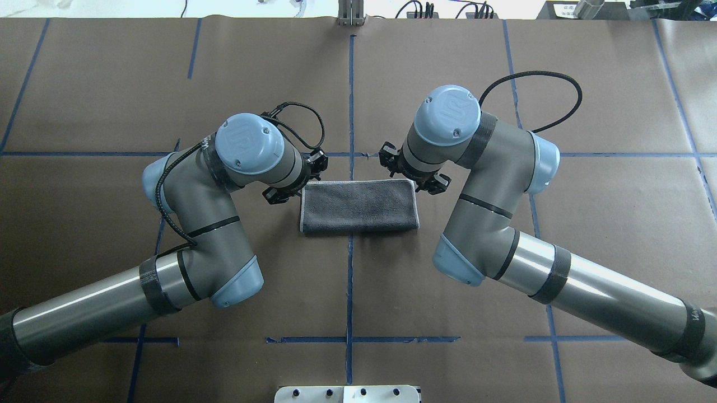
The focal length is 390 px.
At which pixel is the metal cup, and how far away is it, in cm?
(585, 9), 107.8 cm
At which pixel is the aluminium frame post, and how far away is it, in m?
(350, 12), 0.992 m
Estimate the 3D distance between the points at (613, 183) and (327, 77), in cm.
70.8
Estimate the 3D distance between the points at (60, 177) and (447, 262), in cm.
86.3
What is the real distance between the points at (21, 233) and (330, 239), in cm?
64.8
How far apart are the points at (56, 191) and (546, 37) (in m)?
1.229
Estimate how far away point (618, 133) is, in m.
0.925
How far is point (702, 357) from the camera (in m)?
0.464
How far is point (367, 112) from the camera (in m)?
0.938
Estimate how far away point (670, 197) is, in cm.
86.5
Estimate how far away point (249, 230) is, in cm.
83.0
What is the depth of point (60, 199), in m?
0.853
